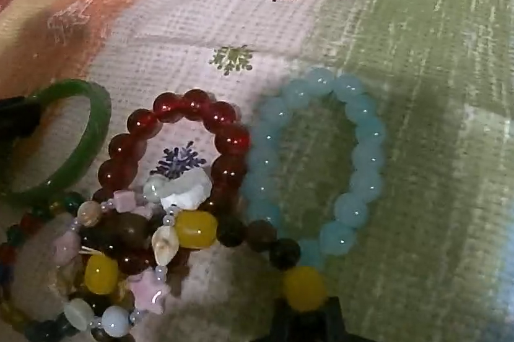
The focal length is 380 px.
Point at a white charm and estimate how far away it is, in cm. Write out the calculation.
Position in the image: (183, 193)
Edges: (163, 206), (211, 179)
Span in pixels = sqrt((211 - 163)**2 + (206 - 179)**2) = 55 px
True span ~ 1.8 cm
Depth = focal length * true span / span in pixels = 380 * 1.8 / 55 = 12.4 cm
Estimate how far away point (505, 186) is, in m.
0.13
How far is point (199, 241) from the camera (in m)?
0.12
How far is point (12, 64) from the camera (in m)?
0.18
